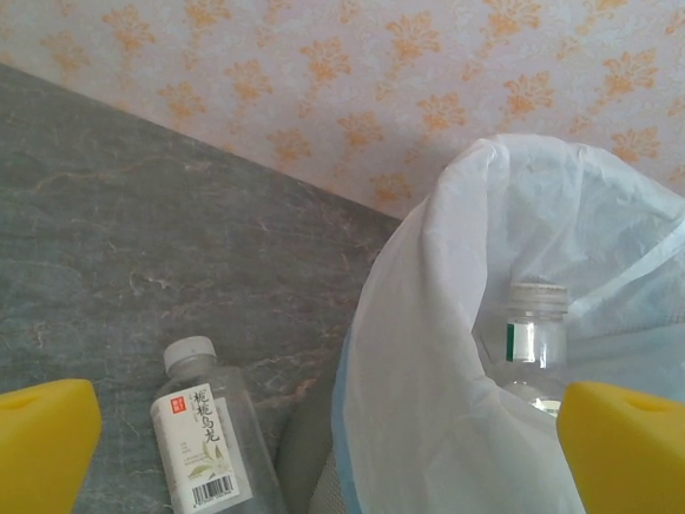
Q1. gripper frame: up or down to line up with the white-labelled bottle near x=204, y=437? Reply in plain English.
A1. The gripper should go down.

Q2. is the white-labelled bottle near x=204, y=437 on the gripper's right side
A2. no

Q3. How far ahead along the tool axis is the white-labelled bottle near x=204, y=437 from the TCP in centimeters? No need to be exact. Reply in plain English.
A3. The white-labelled bottle near x=204, y=437: 16 cm.

